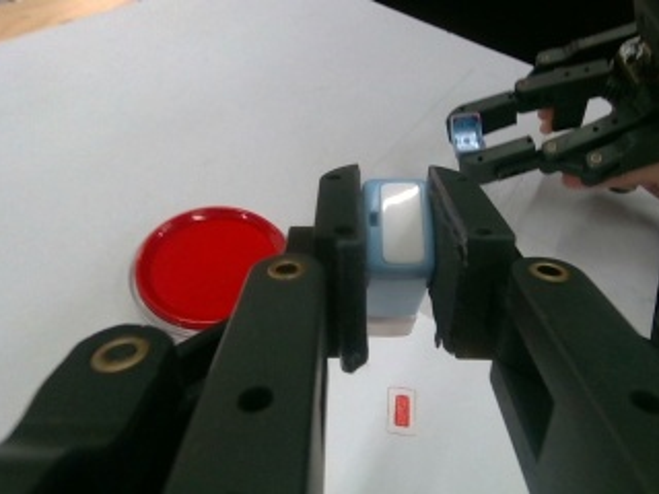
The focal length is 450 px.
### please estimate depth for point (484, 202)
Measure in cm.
9.3 cm

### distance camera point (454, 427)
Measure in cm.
20.1 cm

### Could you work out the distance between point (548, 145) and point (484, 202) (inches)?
6.3 in

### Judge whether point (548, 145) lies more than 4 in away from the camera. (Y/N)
Y

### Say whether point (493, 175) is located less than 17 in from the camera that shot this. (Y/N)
Y

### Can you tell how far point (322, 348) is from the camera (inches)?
2.6 in

